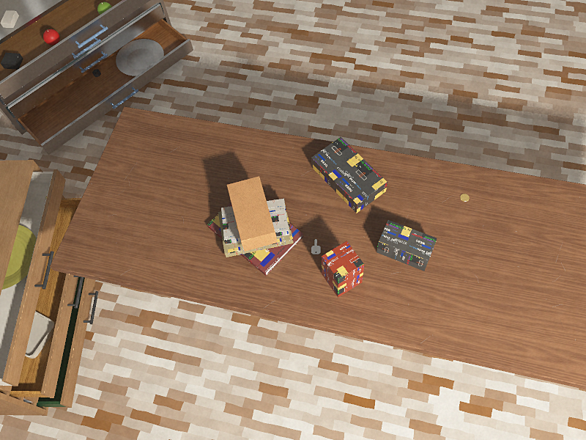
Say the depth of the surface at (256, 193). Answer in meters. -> 1.42
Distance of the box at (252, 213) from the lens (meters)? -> 1.39
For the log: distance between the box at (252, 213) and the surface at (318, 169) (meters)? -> 0.26
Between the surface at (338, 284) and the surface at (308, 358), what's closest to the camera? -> surface at (338, 284)
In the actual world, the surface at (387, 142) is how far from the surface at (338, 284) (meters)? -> 1.27
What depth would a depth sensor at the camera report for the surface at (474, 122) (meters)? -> 2.50
